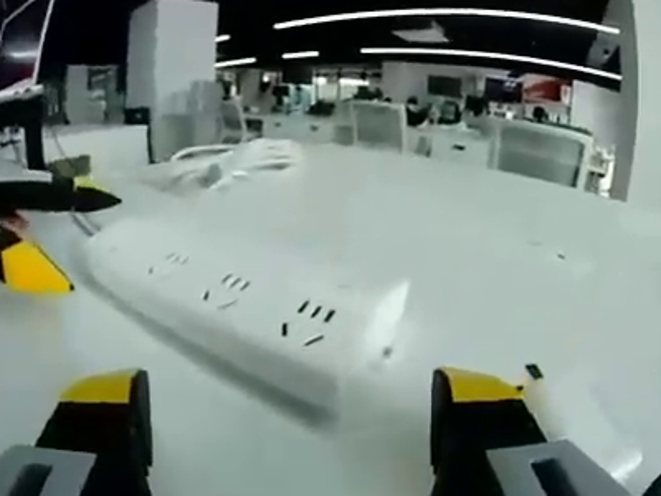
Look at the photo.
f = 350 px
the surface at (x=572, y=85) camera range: 3.68 metres
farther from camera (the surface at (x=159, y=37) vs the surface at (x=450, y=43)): the surface at (x=450, y=43)
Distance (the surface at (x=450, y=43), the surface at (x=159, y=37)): 3.98 metres
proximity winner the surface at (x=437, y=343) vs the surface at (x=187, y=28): the surface at (x=437, y=343)
